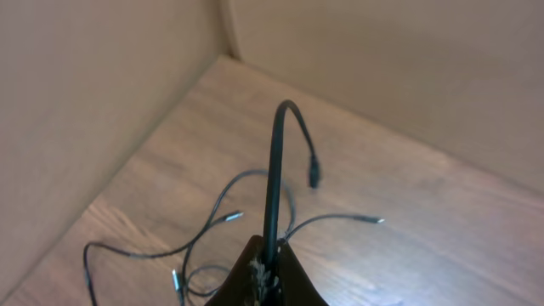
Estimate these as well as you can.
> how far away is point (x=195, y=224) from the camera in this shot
Approximately 45.7 cm.
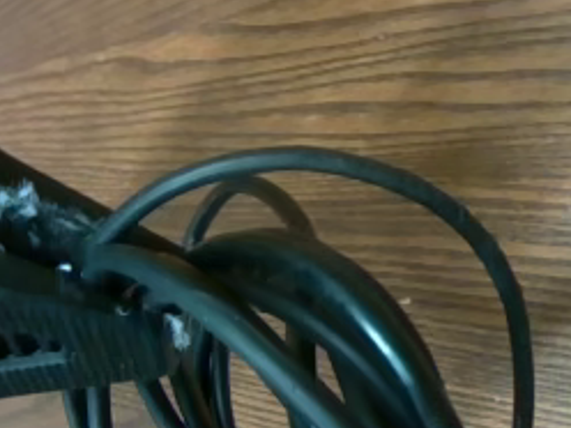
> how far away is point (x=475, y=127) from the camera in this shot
Approximately 22.6 cm.
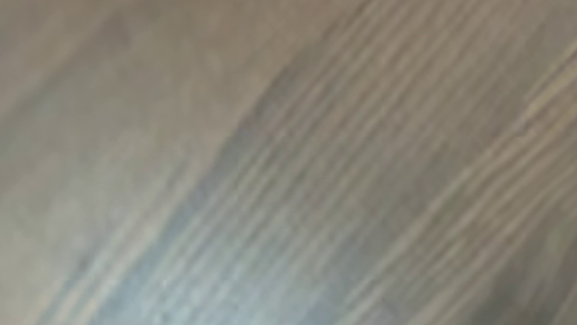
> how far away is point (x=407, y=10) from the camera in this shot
Approximately 48.0 cm.
